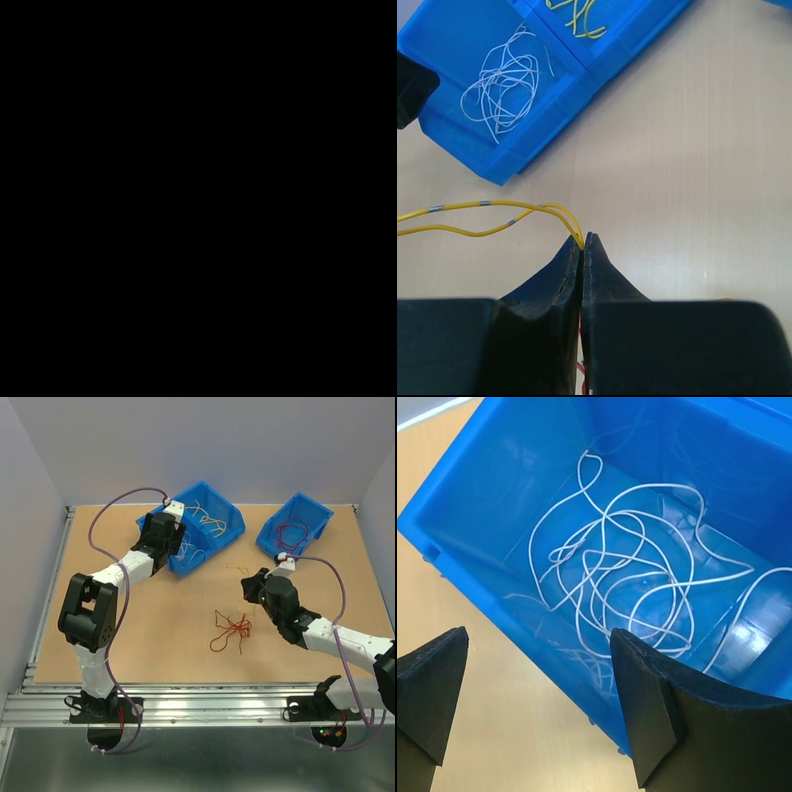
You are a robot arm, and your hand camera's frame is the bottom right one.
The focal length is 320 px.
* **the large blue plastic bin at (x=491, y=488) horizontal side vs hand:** left
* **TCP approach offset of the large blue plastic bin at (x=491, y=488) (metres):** 0.12
